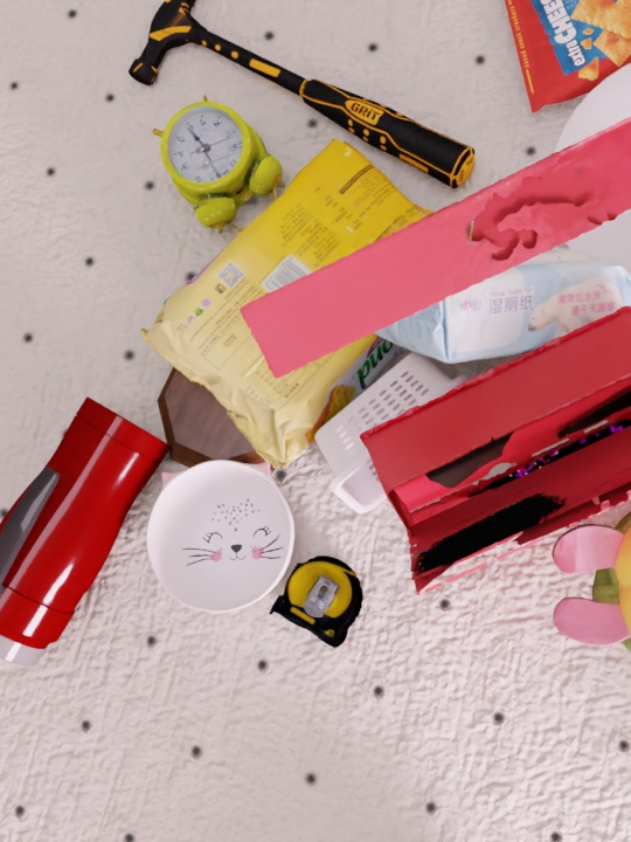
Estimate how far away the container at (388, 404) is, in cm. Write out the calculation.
Edge pixels: (424, 356), (334, 494)
Real size: about 12.5 cm
Size in the image = sqrt((424 - 334)^2 + (494 - 356)^2) = 165 px
Focal length: about 1070 px
Depth = focal length * real size / size in the image = 1070 * 12.5 / 165 = 81.1 cm
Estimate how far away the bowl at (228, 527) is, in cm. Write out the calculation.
Edge pixels: (220, 460), (220, 613)
Real size: about 11.9 cm
Size in the image = 613 - 460 = 153 px
Depth = focal length * real size / size in the image = 1070 * 11.9 / 153 = 83.2 cm
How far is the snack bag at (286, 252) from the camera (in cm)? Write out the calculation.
Edge pixels: (226, 414), (430, 212)
Real size: about 22.2 cm
Size in the image = sqrt((430 - 226)^2 + (414 - 212)^2) = 287 px
Depth = focal length * real size / size in the image = 1070 * 22.2 / 287 = 82.8 cm
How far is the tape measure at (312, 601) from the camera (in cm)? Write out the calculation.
Edge pixels: (342, 561), (304, 629)
Real size: about 5.9 cm
Size in the image = sqrt((342 - 304)^2 + (629 - 561)^2) = 78 px
Depth = focal length * real size / size in the image = 1070 * 5.9 / 78 = 80.9 cm
